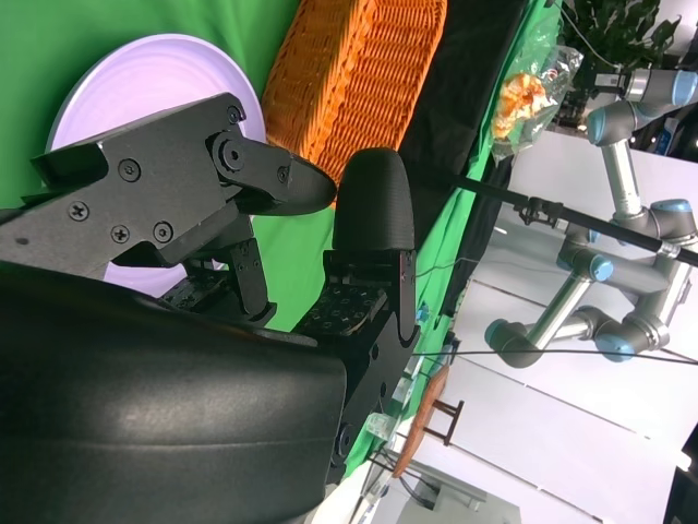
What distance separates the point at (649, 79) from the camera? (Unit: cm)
Maybe 104.1cm.

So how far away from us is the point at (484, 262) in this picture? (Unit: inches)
78.9in.

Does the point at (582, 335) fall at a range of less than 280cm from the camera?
Yes.

